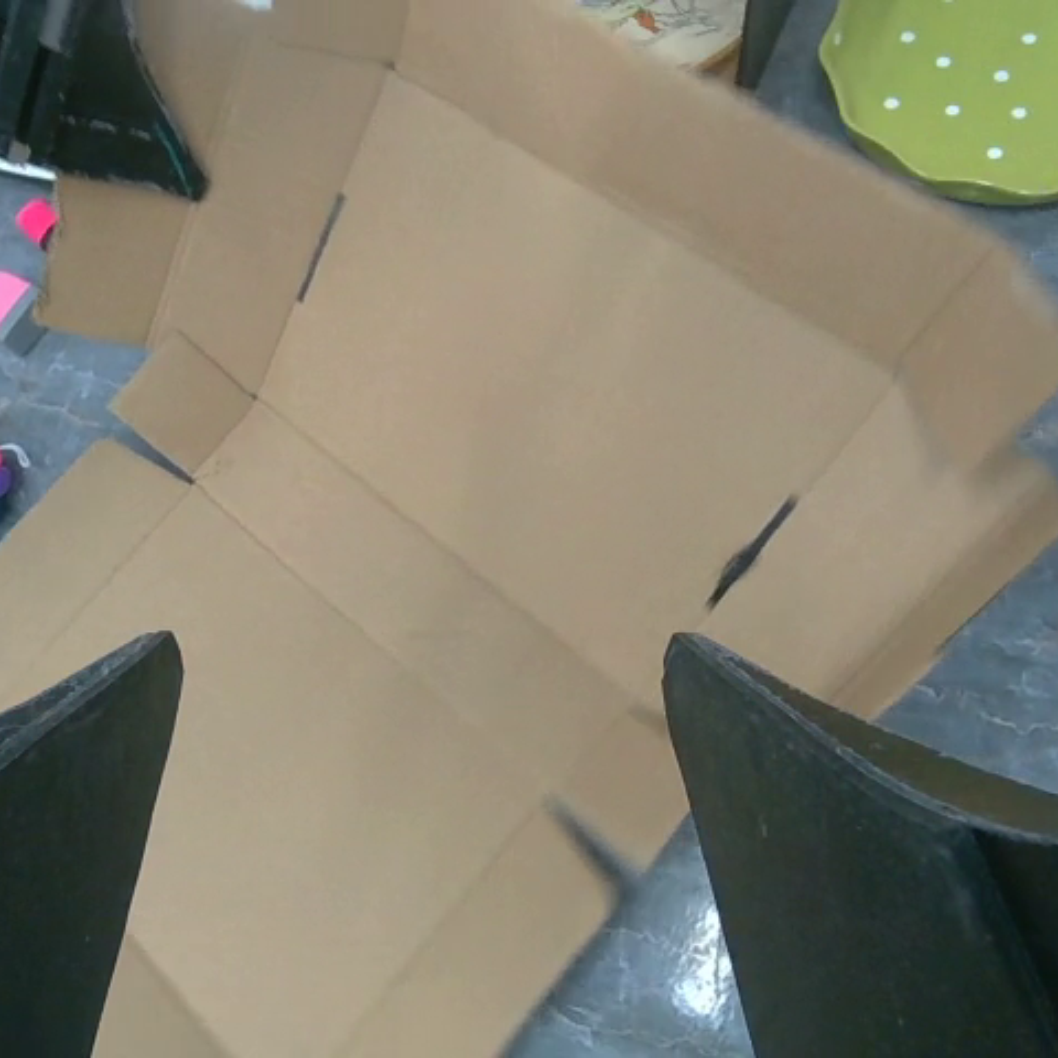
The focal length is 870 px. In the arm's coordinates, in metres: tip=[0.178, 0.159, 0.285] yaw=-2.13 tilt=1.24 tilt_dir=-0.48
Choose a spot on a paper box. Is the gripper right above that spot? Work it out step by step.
Paper box: pixel (514, 325)
Where the gripper would land: (563, 778)
Error right in the picture ≈ -0.004 m
Error up in the picture ≈ 0.197 m
Picture right, in the arm's axes = (cos(yaw), sin(yaw)) = (cos(-2.13), sin(-2.13)) = (-0.531, -0.848)
Picture up, in the arm's axes = (-sin(yaw), cos(yaw)) = (0.848, -0.531)
Move = error right × picture right + error up × picture up = -0.004 × (-0.531, -0.848) + 0.197 × (0.848, -0.531) = (0.169, -0.101) m
Target = tip + move = (0.178, 0.159) + (0.169, -0.101) = (0.347, 0.058) m
Length of the move = √(0.169² + (-0.101)²) = 0.197 m
Lined up (within 0.02 m)? 0.197 ≥ 0.02, so no
